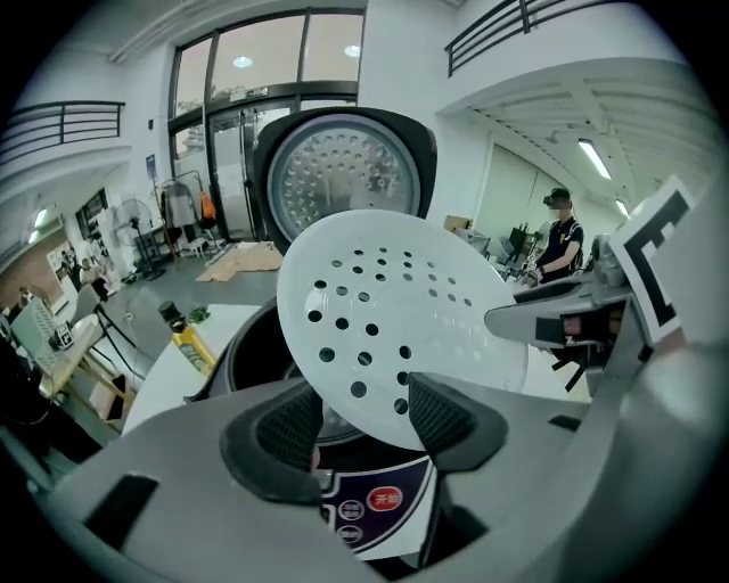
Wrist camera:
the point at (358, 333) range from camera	12.0cm.
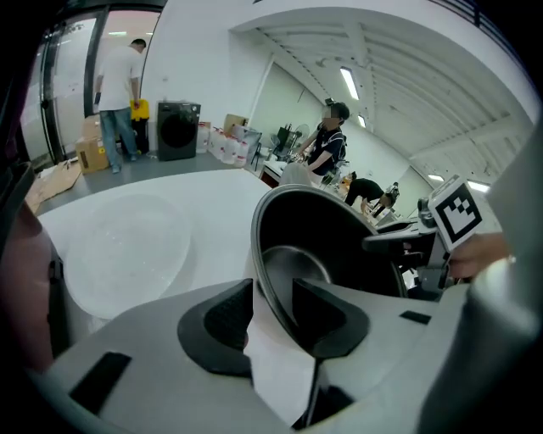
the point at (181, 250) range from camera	18.9cm.
